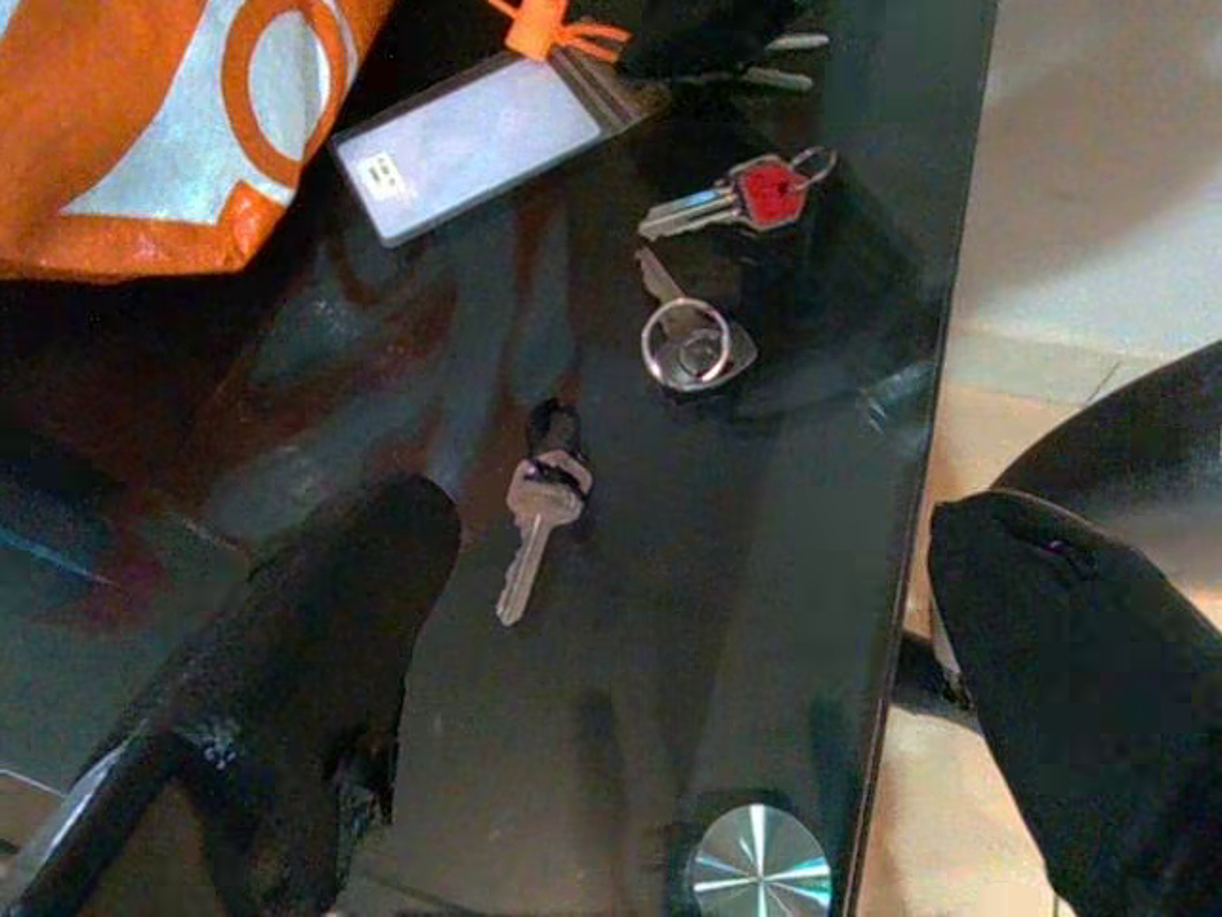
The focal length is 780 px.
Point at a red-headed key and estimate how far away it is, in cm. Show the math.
Location: (760, 195)
Opposite edges: (638, 230), (825, 176)
Span in pixels = sqrt((825 - 638)^2 + (230 - 176)^2) = 195 px
Actual span: about 6.1 cm
Depth = focal length * actual span / span in pixels = 780 * 6.1 / 195 = 24.4 cm
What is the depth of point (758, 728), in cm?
19.1
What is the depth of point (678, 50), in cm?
22.8
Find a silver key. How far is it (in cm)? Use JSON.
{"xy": [541, 505], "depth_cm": 21.5}
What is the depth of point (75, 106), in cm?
19.5
